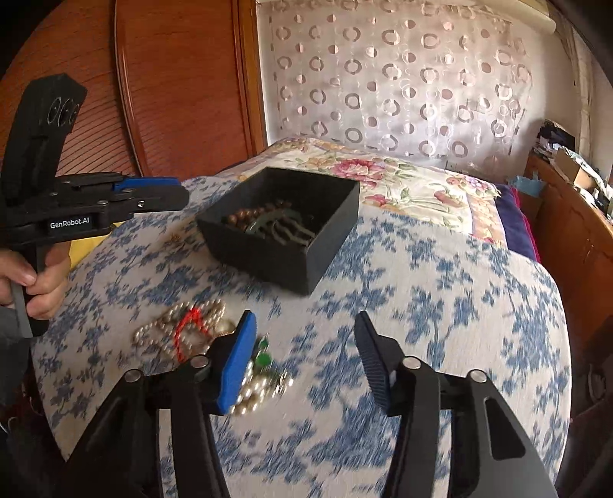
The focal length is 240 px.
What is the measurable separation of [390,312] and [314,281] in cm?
7.2

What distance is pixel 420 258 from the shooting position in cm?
23.3

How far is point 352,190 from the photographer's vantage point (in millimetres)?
225

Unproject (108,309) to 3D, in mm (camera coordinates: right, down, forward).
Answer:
(-234, 60, 202)

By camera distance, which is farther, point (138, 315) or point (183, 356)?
point (138, 315)

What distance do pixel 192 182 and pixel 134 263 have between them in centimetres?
23.5

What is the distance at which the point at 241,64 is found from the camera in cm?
94.9

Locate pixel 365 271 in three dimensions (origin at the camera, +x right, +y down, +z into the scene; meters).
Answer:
(0.059, 0.013, 0.225)

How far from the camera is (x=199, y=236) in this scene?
11.29 inches

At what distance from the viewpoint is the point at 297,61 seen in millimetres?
1562

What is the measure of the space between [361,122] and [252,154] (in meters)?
1.05

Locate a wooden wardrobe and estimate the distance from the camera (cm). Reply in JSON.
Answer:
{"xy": [172, 84], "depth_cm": 67.9}

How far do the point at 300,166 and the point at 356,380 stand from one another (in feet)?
3.75

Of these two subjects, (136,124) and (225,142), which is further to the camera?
(225,142)

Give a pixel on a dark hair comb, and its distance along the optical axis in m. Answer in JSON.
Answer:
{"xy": [285, 229], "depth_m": 0.242}

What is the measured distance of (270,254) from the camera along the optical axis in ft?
0.63

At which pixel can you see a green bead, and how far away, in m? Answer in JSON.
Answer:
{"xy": [264, 358], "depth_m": 0.162}

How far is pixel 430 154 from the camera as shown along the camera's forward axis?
5.471 feet

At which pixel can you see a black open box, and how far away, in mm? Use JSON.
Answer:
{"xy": [329, 233], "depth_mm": 201}

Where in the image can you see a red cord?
[188,326]

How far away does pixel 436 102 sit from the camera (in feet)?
4.43

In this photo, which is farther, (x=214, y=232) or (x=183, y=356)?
(x=214, y=232)
